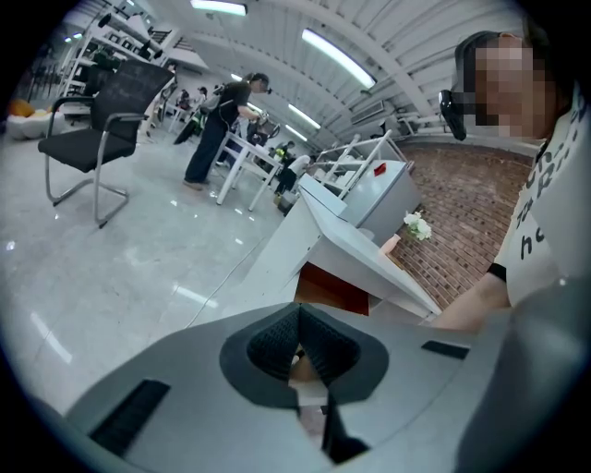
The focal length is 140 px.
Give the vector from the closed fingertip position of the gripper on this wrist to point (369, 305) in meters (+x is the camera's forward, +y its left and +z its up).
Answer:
(0.297, -0.231, -0.186)

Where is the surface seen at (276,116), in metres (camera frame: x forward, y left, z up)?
(4.692, 0.874, 4.762)

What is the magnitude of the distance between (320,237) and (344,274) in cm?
12.1

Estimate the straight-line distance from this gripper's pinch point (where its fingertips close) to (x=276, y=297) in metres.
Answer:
0.223

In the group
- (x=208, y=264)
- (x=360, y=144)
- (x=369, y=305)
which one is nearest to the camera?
(x=369, y=305)

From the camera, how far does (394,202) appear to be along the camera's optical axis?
1243 millimetres

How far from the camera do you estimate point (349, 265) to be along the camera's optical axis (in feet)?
0.977

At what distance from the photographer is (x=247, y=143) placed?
4.175ft

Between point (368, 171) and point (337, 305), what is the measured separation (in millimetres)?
1606

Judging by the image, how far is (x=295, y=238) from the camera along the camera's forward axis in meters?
0.395

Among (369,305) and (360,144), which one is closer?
(369,305)

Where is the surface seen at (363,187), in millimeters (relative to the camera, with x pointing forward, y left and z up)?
(1462, -742, 529)

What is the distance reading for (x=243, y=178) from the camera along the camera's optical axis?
323.2 cm

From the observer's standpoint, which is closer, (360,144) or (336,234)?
(336,234)

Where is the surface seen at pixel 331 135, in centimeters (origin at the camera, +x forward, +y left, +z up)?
(438.9, -122.9, 356.6)

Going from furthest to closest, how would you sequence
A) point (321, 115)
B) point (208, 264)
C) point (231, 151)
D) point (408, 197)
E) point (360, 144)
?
point (321, 115)
point (360, 144)
point (231, 151)
point (408, 197)
point (208, 264)

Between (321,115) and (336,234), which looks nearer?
(336,234)

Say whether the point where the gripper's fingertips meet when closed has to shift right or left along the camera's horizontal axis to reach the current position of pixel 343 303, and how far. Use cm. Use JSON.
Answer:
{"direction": "right", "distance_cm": 16.5}

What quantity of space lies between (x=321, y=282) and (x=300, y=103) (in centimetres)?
524.7

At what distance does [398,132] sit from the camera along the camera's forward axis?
183.7 cm

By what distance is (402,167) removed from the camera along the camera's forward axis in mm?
1070

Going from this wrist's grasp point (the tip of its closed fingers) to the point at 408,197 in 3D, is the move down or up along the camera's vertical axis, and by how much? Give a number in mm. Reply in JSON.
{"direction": "up", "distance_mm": 440}

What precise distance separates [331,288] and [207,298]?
0.677 meters

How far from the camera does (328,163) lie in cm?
283.6

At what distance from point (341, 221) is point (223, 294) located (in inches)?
30.74

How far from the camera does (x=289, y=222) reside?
583 millimetres

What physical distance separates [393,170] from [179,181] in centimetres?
240.8
